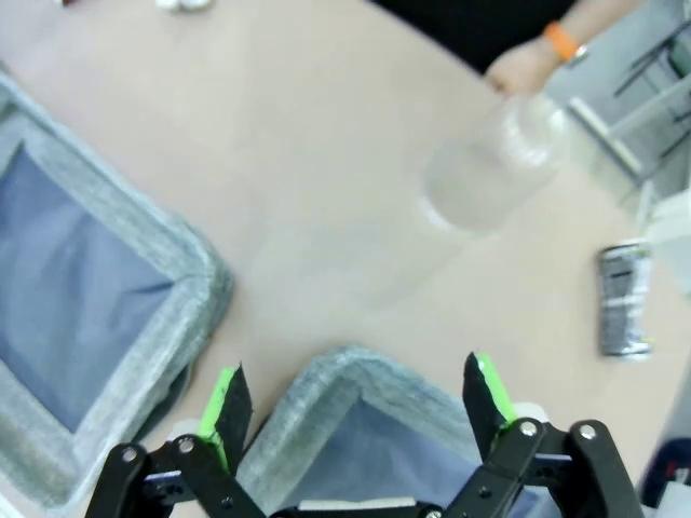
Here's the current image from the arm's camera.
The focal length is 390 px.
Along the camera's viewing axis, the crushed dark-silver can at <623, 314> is 12 inches out.
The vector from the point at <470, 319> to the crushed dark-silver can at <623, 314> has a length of 6 inches.
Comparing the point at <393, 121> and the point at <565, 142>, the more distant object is the point at <393, 121>.
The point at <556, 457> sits 3 inches from the camera.
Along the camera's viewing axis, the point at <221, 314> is 11 inches out.
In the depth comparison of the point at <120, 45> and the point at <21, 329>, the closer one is the point at <21, 329>.
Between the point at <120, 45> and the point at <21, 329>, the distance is 11 inches.
